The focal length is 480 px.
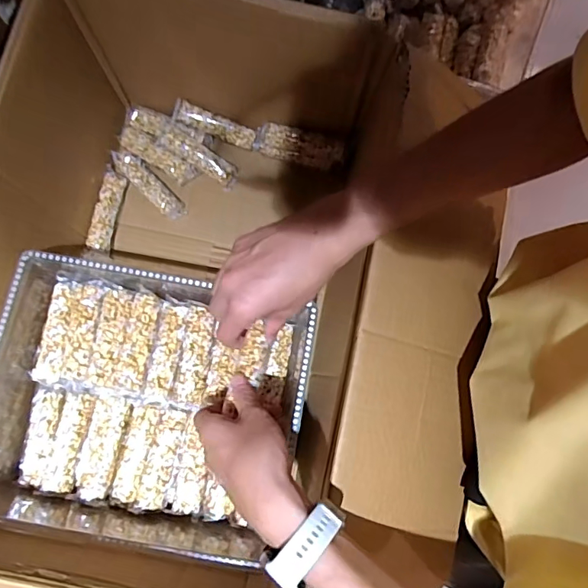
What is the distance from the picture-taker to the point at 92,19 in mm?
516

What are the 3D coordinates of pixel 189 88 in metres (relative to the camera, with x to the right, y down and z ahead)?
(-0.129, -0.255, 0.596)

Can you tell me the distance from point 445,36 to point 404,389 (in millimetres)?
485

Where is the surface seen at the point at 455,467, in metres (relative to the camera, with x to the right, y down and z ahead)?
(0.149, 0.160, 0.443)

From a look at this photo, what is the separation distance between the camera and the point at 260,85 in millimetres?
560

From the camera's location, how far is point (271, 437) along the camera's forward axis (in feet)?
1.168

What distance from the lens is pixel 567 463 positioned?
298 mm

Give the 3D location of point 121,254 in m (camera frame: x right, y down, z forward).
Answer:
(-0.228, -0.052, 0.634)

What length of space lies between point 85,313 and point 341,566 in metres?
0.359

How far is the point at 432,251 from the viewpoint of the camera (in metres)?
0.429

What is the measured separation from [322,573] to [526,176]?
1.024 feet

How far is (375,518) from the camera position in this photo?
1.266ft

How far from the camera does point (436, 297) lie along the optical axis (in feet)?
1.438

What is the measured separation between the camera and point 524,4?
61.8 cm

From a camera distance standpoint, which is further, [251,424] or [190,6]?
[190,6]

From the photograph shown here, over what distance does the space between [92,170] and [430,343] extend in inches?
18.24

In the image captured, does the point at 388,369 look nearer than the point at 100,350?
Yes

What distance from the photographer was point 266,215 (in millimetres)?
635

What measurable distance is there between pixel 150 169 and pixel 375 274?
0.390 meters

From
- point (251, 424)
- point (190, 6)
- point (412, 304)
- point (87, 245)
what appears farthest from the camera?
point (87, 245)

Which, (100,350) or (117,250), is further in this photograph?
(117,250)

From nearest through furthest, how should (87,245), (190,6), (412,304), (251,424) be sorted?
(251,424) < (412,304) < (190,6) < (87,245)

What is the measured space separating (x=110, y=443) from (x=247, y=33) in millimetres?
448
